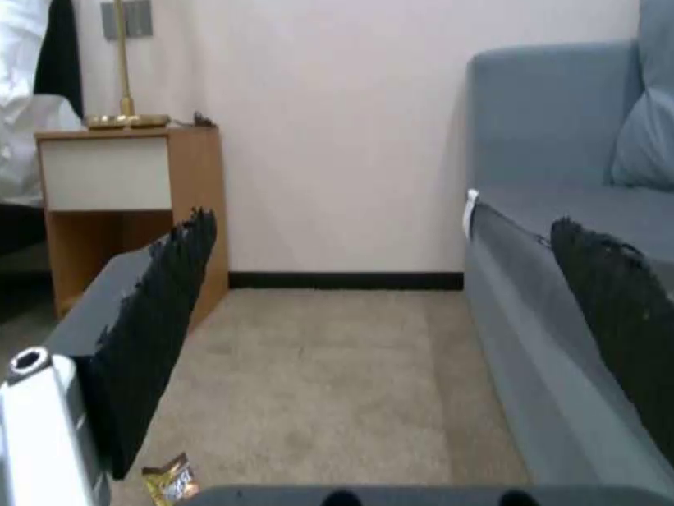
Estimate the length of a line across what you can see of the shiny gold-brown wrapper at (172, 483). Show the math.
Actual size ≈ 7.2 cm
Opposite edges: (150, 492), (194, 475)
Size in pixels = √((194 - 150)² + (492 - 475)²) = 47 px
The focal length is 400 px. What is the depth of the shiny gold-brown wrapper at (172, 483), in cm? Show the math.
Distance from the camera = focal length · actual size / size in pixels = 400 · 7.2 / 47 = 61.3 cm
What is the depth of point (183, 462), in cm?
66.7
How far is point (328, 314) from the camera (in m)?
1.243
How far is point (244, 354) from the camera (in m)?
1.043
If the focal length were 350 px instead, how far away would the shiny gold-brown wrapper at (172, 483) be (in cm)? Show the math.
Distance from the camera = focal length · actual size / size in pixels = 350 · 7.2 / 47 = 53.6 cm
